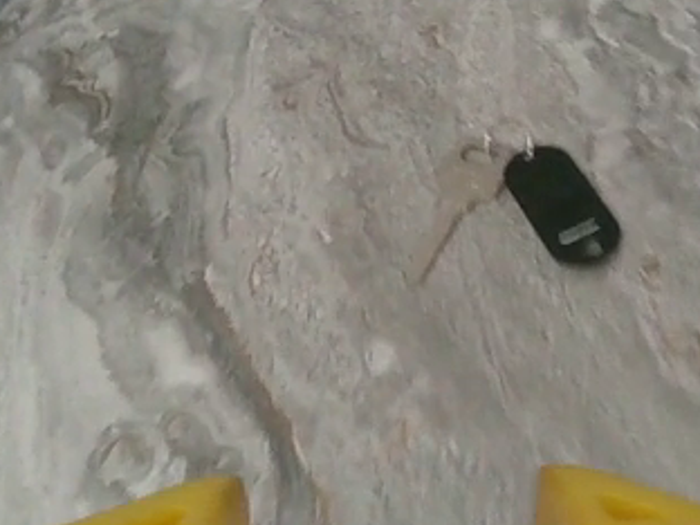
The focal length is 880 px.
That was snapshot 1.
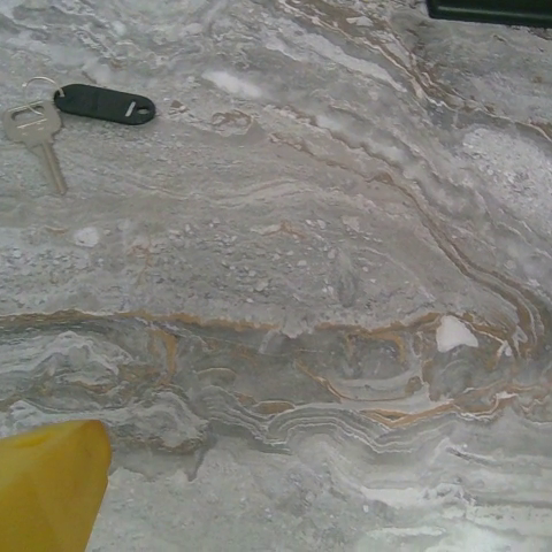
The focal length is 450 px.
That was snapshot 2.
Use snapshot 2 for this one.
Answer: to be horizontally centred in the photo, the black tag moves right.
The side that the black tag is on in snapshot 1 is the right.
